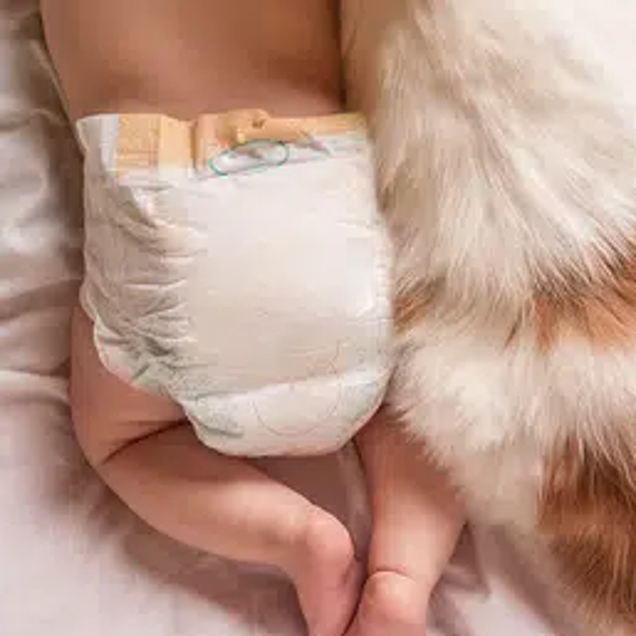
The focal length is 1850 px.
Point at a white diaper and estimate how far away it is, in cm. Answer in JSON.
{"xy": [241, 273], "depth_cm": 102.4}
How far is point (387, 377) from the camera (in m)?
1.062
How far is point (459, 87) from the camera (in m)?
1.014
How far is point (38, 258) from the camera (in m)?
1.135
